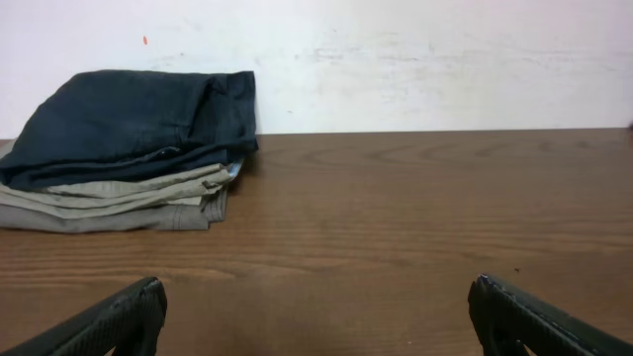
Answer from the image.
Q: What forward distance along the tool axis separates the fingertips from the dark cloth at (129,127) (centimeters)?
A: 32.6cm
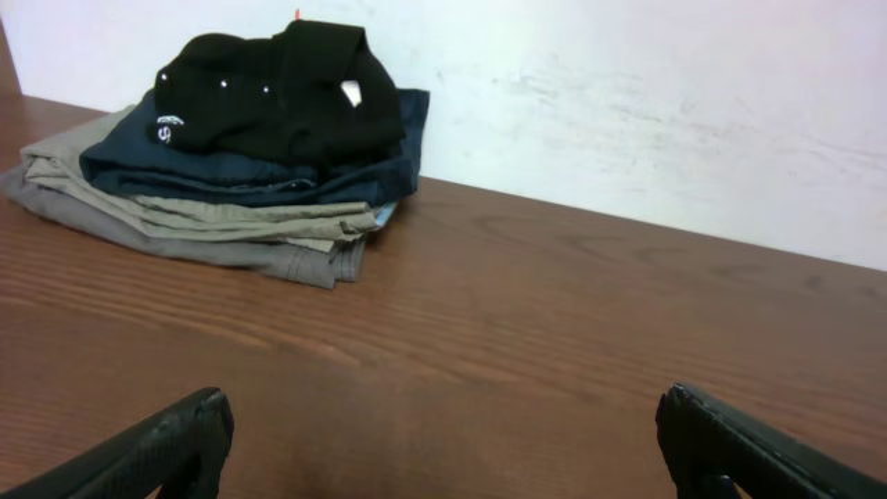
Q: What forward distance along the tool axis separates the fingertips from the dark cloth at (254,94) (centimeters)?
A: 34.9cm
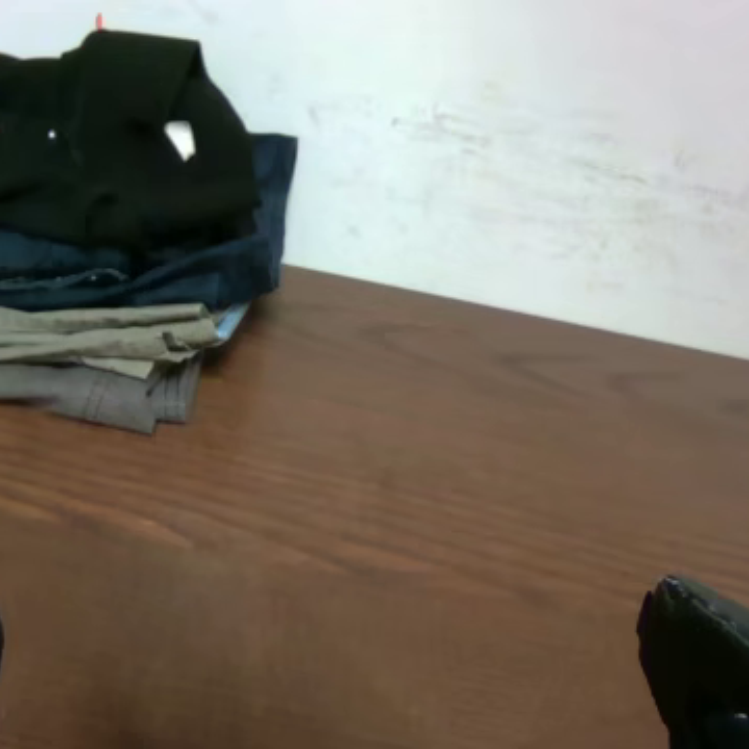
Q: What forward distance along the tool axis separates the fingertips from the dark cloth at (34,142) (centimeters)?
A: 34.9cm
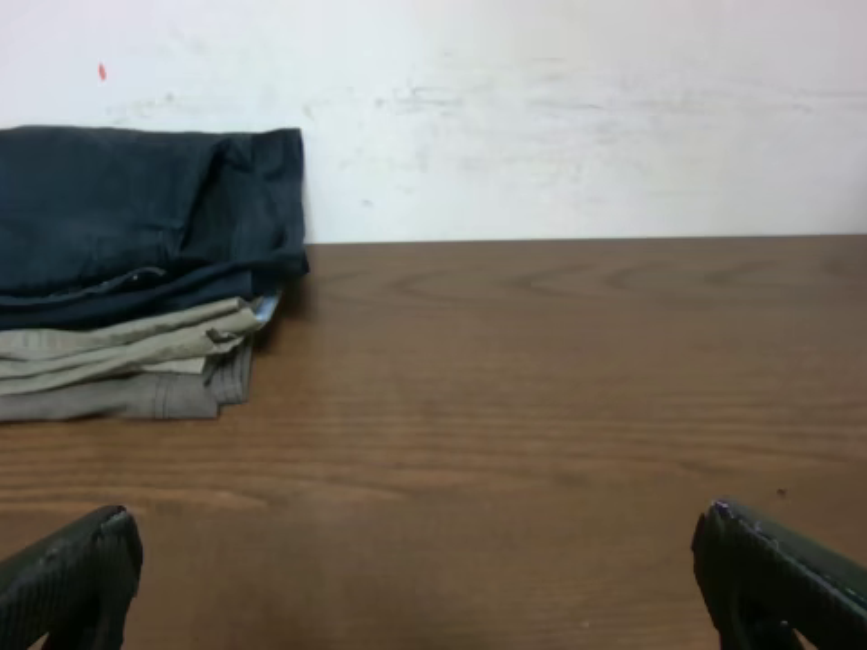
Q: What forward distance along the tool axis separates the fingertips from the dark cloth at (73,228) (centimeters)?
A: 32.9cm
